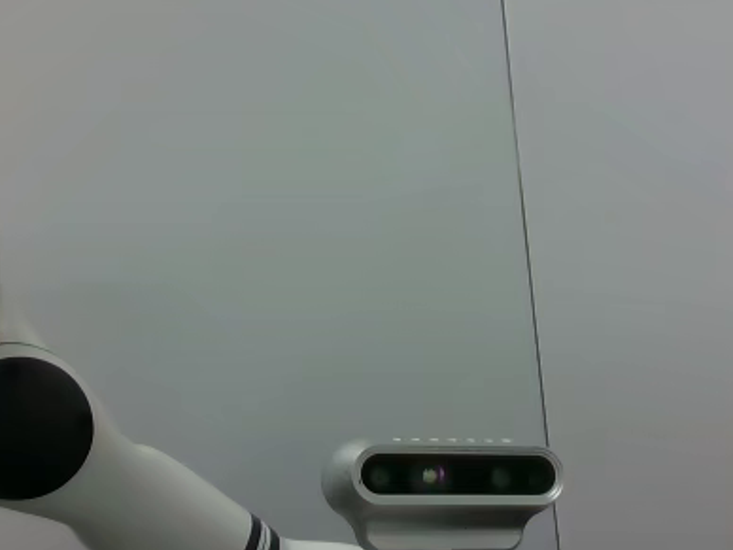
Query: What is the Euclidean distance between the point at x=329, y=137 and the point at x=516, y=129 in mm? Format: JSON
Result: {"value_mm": 132}
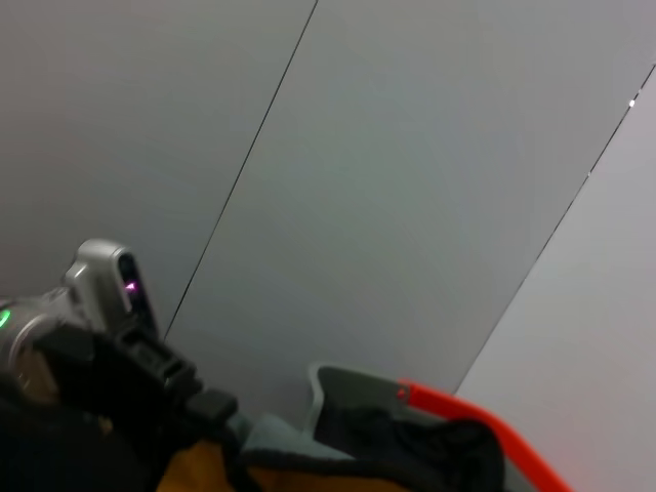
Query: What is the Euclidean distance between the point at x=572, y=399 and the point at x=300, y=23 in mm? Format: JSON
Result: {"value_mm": 493}
